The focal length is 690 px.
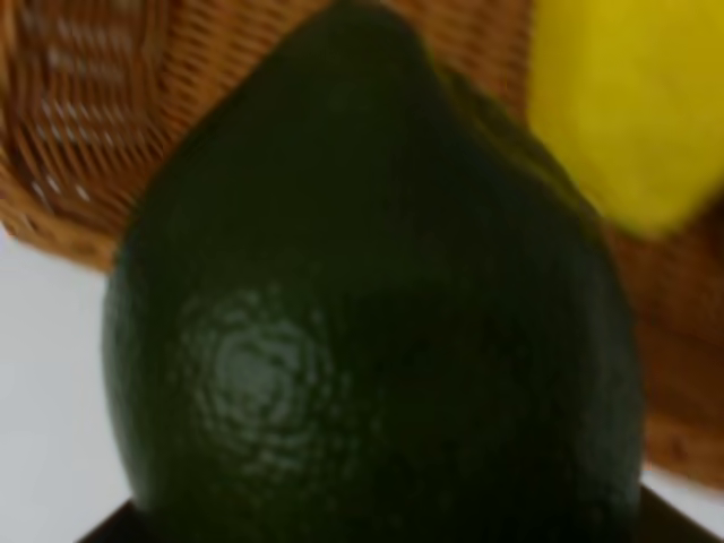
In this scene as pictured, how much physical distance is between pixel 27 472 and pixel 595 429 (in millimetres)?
271

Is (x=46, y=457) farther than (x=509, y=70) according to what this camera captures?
Yes

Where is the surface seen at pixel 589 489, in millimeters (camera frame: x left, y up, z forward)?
(-27, -26, 82)

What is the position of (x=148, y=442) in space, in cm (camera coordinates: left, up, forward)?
(2.5, -2.0, 8.0)

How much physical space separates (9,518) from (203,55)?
20.4 centimetres

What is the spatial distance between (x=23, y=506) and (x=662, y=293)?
10.44 inches

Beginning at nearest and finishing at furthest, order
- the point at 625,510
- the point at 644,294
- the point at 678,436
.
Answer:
the point at 625,510 < the point at 678,436 < the point at 644,294

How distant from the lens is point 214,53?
0.241 meters

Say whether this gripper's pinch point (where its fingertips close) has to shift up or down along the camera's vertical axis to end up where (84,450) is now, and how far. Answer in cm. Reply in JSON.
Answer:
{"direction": "down", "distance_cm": 4.3}

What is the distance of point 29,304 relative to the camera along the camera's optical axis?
0.285 meters

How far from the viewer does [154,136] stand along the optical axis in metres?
0.237

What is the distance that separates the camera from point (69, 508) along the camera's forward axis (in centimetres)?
8.8

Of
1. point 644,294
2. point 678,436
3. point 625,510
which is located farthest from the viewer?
point 644,294

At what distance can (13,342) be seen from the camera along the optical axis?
286 mm

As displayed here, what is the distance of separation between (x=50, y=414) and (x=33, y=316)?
1.61 inches

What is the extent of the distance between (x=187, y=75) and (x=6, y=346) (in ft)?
0.454

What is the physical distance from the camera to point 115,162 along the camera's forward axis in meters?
0.225

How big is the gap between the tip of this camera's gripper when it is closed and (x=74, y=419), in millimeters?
206

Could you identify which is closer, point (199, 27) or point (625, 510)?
point (625, 510)

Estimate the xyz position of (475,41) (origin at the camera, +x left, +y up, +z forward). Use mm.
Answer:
(-39, 81, 243)

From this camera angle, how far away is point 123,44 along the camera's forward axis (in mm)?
227

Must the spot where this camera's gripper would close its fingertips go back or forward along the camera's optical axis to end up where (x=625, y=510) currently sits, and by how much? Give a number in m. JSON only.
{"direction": "back", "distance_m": 0.031}

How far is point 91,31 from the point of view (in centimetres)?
21.9

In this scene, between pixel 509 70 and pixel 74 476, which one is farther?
pixel 74 476

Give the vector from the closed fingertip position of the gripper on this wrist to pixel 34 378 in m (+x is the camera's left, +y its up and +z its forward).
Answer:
(0.138, -0.013, 0.165)

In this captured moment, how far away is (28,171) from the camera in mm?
204
